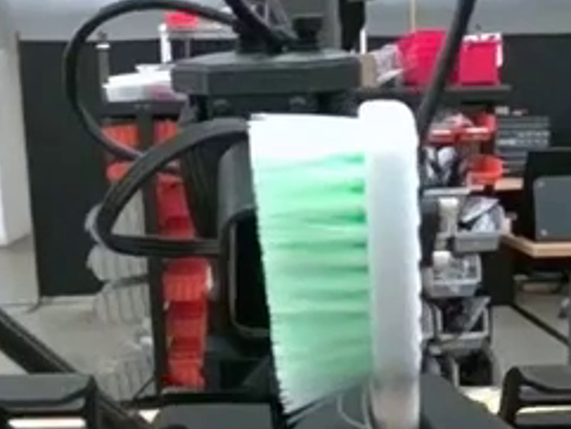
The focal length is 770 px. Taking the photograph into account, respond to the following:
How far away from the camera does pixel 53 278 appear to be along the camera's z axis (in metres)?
4.707

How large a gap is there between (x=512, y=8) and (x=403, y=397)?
17.370ft

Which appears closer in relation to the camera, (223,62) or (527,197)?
(223,62)

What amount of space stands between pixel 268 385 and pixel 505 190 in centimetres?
223.8

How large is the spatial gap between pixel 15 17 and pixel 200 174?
522.9 cm

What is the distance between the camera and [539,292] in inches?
173.32

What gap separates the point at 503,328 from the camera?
377.2 cm

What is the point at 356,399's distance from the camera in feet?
0.297

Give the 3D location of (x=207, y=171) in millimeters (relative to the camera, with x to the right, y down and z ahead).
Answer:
(-27, -14, 272)

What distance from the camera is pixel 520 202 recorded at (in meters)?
2.268

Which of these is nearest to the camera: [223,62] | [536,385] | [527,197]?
[536,385]

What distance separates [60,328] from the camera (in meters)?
3.911

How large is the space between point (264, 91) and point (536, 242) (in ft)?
6.811

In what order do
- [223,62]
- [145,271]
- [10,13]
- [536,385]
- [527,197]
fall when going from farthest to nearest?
[10,13], [145,271], [527,197], [223,62], [536,385]

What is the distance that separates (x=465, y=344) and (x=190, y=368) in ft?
3.214

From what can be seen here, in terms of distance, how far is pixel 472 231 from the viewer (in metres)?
2.184

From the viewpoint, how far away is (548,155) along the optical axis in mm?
2207

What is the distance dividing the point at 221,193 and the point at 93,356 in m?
3.252

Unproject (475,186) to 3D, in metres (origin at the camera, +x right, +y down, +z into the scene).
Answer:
(0.556, -0.081, 2.243)

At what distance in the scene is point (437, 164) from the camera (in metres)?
2.196

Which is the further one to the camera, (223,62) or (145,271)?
(145,271)

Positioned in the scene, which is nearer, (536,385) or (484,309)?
(536,385)

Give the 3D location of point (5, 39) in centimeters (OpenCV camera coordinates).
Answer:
(-179.0, -111.6, 508.1)
